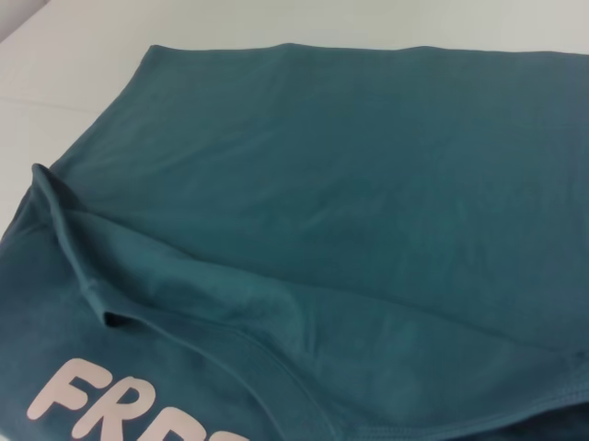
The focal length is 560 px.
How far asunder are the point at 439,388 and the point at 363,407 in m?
0.044

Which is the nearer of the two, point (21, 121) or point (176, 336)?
point (176, 336)

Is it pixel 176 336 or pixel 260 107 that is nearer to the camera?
pixel 176 336

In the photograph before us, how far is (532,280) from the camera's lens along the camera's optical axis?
343 mm

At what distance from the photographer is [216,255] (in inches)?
16.72

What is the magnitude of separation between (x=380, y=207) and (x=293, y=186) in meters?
0.078

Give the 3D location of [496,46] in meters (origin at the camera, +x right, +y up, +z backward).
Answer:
(0.172, 0.155, -0.494)

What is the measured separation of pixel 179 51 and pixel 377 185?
340mm

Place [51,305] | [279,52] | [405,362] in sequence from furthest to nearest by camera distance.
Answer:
1. [279,52]
2. [51,305]
3. [405,362]

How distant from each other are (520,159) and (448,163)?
1.96 inches

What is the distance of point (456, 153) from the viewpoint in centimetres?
42.5

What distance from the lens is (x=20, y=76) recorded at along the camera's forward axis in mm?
715

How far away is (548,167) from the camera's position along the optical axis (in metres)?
0.393

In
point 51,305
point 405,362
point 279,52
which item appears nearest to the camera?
point 405,362

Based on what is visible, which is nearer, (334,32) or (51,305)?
(51,305)

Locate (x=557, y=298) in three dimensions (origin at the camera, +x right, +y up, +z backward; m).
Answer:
(0.151, -0.045, -0.331)

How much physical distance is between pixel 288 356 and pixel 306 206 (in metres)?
0.128

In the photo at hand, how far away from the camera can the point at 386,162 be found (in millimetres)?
441

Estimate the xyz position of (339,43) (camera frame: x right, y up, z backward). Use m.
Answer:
(0.039, 0.181, -0.567)

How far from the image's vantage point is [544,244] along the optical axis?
0.357 metres

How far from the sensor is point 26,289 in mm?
449

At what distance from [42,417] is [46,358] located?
1.81 inches

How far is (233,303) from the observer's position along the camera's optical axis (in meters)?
0.390
